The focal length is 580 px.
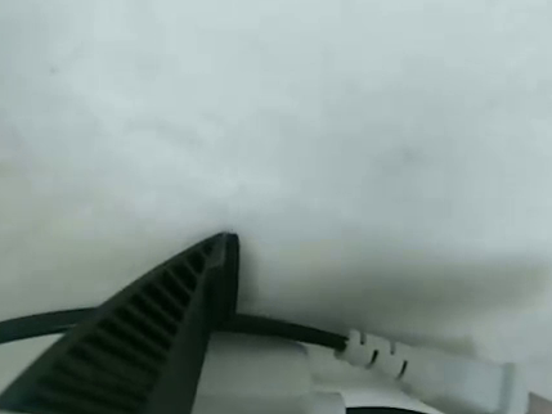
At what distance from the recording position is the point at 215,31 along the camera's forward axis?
105mm

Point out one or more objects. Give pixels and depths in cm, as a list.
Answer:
- ribbed collar (375,352): 14.5 cm

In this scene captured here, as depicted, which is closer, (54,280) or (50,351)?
(50,351)

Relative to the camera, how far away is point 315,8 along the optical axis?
10.5cm

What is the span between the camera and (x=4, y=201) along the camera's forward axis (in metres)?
0.12

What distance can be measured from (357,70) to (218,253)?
0.05 m

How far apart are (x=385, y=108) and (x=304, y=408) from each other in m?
0.07

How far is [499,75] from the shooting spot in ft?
0.38

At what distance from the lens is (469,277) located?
5.51 inches

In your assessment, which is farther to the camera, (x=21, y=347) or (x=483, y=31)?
(x=21, y=347)

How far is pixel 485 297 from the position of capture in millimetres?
143

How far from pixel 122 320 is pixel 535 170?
0.297 feet

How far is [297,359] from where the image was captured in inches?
5.52

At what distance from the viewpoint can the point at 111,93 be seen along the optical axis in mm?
112

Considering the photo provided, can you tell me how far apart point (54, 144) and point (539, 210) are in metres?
0.11

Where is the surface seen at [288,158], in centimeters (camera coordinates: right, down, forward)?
(0.3, -1.0, 12.1)

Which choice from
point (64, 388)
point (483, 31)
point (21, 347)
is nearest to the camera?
point (64, 388)

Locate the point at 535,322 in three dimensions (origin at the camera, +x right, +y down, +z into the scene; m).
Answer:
(0.065, 0.029, 0.148)
